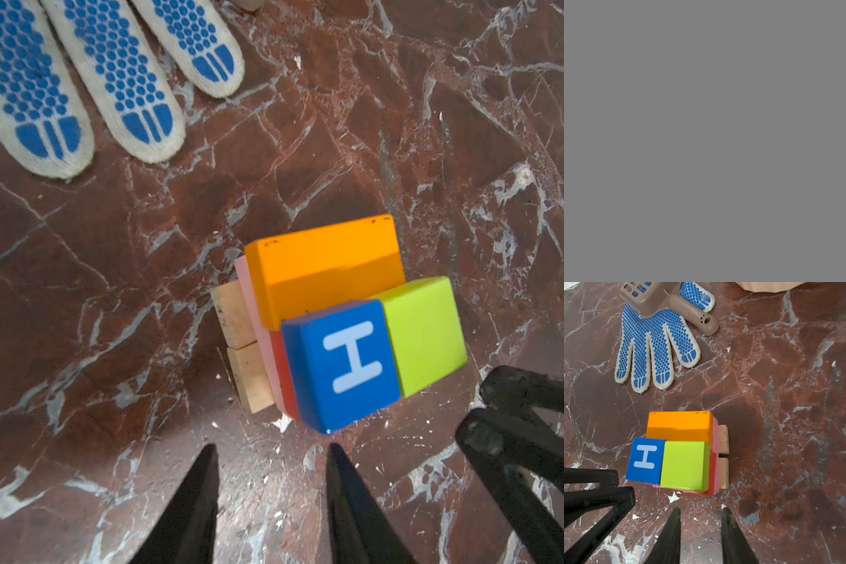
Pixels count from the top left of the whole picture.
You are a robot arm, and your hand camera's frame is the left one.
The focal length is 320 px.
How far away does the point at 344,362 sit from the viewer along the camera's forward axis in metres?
0.092

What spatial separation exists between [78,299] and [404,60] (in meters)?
0.216

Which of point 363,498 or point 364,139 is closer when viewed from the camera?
point 363,498

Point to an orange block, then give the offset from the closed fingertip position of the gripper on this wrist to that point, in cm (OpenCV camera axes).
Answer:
(324,271), offset (1.9, -5.4, 1.5)

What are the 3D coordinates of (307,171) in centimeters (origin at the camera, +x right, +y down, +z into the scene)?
(1.3, -5.2, 16.1)

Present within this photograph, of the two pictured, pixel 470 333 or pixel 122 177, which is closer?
pixel 122 177

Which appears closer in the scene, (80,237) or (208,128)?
(80,237)

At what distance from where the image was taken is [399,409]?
176mm

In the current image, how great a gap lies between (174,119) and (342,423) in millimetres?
124

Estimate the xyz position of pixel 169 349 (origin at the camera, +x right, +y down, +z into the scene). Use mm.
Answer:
(-46, 26, 128)

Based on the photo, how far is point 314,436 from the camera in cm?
15.3

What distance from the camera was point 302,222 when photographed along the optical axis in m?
0.158

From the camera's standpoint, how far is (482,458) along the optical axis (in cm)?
10.0

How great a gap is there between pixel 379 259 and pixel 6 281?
0.438 ft

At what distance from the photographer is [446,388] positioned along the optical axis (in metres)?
0.192

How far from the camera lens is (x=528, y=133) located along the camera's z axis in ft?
0.803

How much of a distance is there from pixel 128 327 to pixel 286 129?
113 millimetres

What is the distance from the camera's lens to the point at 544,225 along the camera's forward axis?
24.6 centimetres
